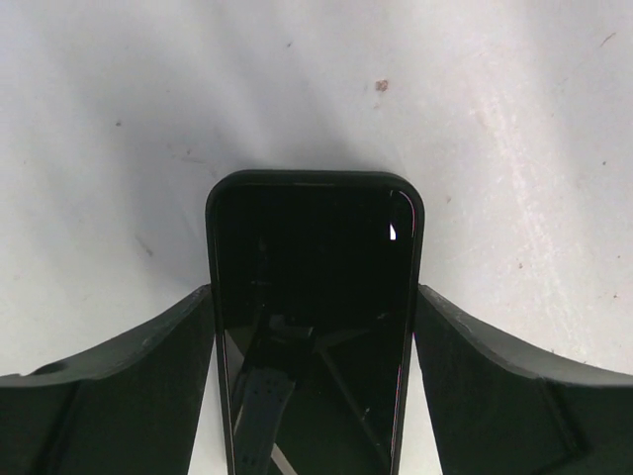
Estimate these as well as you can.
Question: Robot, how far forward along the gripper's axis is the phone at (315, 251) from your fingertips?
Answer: 0.5cm from the fingertips.

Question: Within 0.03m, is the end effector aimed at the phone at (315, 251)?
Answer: Yes

